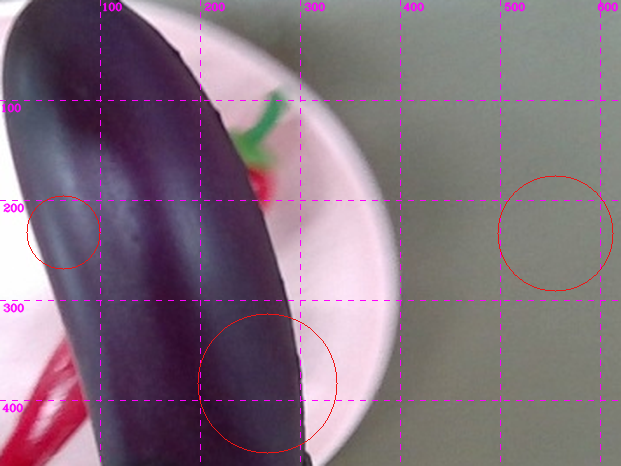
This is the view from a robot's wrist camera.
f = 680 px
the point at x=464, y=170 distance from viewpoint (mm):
242
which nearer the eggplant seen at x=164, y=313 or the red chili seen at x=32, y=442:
eggplant
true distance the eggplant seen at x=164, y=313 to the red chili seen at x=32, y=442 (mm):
138
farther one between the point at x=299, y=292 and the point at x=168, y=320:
point at x=299, y=292
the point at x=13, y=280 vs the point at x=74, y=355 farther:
point at x=13, y=280
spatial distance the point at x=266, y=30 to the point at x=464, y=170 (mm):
84
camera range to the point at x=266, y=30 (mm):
217
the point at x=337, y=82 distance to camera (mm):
226
